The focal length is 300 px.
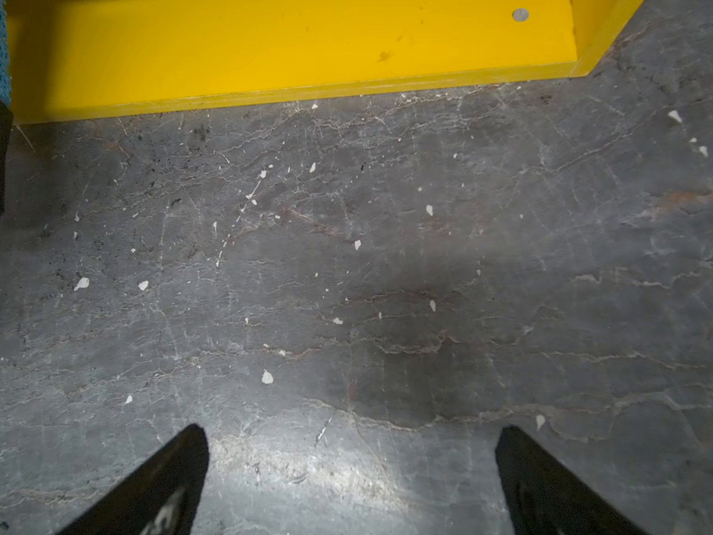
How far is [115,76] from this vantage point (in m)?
0.237

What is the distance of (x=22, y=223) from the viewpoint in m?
0.240

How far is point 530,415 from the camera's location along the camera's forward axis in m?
0.163

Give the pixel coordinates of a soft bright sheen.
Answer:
(339,472)

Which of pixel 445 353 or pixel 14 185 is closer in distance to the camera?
pixel 445 353

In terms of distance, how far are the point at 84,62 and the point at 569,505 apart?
0.381 meters

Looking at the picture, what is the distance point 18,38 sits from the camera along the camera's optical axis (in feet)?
0.852

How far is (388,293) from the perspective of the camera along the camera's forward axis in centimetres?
18.7

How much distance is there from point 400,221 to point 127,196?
8.18 inches

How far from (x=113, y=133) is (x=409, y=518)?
33.0 centimetres

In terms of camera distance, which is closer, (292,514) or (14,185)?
(292,514)

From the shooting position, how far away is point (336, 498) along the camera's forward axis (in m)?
0.171

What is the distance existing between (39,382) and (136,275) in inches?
3.88

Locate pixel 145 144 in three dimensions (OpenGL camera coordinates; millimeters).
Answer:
(-165, 90, -235)

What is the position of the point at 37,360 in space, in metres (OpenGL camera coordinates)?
(-0.231, -0.063, -0.216)

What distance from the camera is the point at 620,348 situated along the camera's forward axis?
0.162m

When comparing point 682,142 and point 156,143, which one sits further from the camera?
point 156,143

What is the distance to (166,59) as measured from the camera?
0.232 m
